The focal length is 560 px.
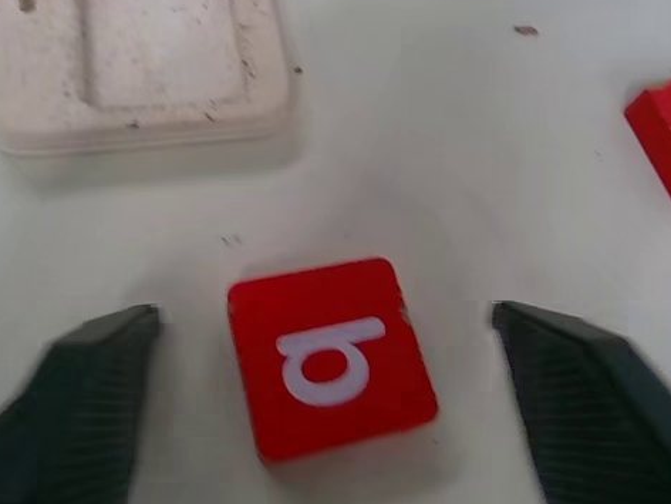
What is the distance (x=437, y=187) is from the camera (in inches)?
4.87

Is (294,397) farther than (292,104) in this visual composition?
No

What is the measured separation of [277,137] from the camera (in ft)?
0.396

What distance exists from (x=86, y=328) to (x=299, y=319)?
35mm

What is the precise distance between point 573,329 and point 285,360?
0.045 meters

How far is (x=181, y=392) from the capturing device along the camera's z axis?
0.322 feet

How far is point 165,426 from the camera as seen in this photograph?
9.5 cm

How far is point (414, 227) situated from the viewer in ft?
0.390

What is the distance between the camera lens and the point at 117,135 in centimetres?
10.8

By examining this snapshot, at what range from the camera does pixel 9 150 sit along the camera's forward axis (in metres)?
0.106

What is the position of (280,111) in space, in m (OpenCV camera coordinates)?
(-0.011, -0.029, 0.117)

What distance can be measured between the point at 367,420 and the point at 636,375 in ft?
0.133

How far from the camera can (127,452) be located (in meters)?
0.078

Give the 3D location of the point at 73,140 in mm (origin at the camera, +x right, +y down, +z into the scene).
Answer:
(-50, -21, 105)

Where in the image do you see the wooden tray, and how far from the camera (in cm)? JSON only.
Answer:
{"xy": [132, 42], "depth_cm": 11.5}
